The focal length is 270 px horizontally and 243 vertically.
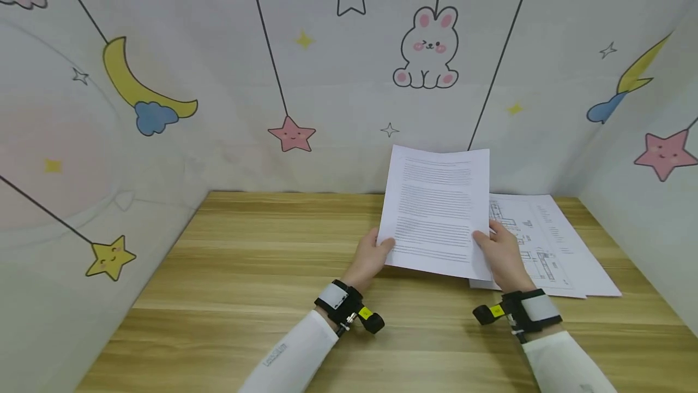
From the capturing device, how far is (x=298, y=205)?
0.70 metres

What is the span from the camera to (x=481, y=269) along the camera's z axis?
0.48 metres

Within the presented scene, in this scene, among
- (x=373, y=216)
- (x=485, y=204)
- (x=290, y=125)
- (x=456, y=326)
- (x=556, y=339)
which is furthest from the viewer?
(x=373, y=216)

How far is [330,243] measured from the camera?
597 millimetres

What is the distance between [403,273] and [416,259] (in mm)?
56

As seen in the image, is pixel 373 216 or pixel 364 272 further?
pixel 373 216

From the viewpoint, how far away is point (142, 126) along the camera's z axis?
543mm

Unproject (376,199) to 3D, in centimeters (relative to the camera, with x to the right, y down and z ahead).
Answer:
(6.2, 0.8, 73.0)

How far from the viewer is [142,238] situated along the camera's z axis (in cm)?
53.5

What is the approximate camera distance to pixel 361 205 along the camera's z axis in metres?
0.70

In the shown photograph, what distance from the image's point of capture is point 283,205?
2.304 feet

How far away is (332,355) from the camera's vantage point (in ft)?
1.44

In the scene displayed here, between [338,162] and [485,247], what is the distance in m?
0.38

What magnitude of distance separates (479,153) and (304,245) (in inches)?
17.20

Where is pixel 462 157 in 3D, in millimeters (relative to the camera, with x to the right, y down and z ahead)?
(232, -92, 570)

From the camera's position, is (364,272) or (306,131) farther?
(306,131)

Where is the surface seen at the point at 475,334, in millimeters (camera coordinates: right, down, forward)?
(211, 266, 462)

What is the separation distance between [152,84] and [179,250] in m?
0.39

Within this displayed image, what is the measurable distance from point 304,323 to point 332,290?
0.06 meters

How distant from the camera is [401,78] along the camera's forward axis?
1.667ft

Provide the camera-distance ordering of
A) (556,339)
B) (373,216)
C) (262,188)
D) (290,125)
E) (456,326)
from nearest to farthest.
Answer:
(556,339)
(456,326)
(290,125)
(373,216)
(262,188)

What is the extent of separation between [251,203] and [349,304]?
0.43 metres

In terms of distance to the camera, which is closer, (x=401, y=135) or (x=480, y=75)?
(x=480, y=75)
